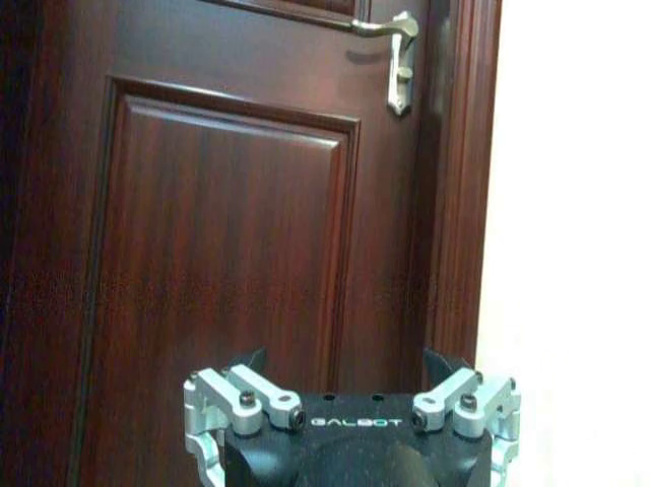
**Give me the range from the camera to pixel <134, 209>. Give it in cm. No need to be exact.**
Roughly 57 centimetres from the viewpoint.

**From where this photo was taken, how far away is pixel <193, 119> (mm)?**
587 millimetres.

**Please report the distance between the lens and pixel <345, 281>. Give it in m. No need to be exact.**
0.61 metres or so.

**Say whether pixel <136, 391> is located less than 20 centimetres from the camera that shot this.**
no

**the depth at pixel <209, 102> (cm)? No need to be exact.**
Depth: 59 centimetres.

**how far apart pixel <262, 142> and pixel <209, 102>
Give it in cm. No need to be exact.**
Estimated: 11 centimetres.

